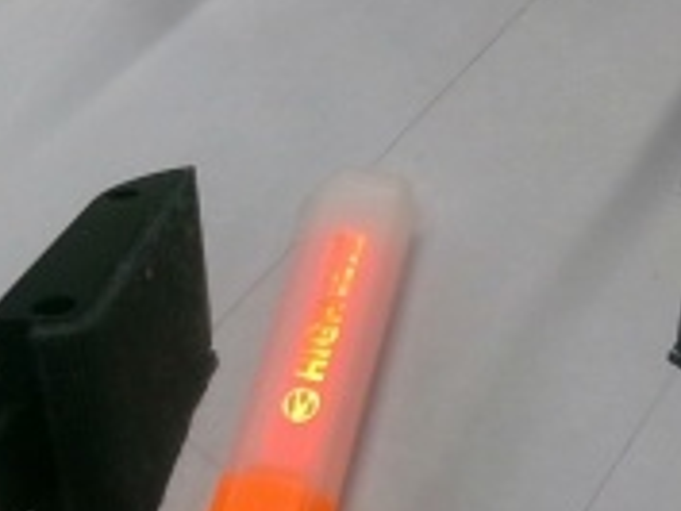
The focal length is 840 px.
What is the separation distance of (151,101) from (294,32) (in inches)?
1.81

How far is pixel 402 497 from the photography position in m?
0.173

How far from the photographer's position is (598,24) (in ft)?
0.800

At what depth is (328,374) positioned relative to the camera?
0.578ft

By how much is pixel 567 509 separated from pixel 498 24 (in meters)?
0.143

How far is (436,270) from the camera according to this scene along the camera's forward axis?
7.98 inches

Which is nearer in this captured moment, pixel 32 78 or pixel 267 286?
pixel 267 286

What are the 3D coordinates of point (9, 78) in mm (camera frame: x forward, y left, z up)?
(249, 94, 50)

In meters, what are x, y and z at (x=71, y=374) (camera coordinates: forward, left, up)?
(0.079, 0.025, -0.011)

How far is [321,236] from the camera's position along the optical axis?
194mm

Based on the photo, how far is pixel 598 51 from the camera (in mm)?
238

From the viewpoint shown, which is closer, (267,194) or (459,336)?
(459,336)

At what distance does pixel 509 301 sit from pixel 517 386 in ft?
0.072

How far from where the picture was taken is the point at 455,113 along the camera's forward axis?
0.229 metres

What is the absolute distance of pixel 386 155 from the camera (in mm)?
223

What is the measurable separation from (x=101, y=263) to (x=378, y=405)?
4.21 inches

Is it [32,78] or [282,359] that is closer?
[282,359]

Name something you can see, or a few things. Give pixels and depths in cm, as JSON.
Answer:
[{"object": "orange highlighter", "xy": [321, 428], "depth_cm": 17.0}]
